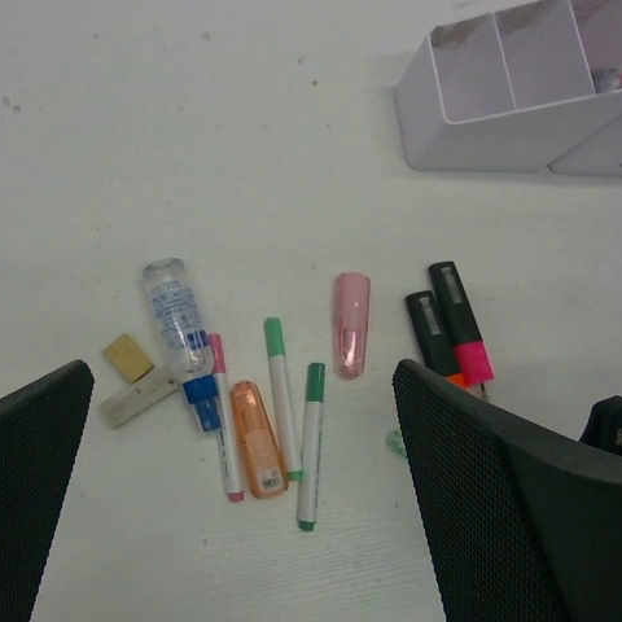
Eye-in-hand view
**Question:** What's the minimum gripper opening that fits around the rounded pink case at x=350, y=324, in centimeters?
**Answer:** 2.6 centimeters

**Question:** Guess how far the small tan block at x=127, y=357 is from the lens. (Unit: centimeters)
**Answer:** 36.5 centimeters

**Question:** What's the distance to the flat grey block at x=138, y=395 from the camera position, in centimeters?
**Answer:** 36.0 centimeters

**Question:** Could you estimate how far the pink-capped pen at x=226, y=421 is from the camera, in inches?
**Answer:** 14.4 inches

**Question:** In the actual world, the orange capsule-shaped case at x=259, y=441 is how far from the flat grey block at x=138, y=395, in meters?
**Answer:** 0.093 meters

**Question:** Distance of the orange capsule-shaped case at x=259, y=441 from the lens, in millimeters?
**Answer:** 365 millimeters

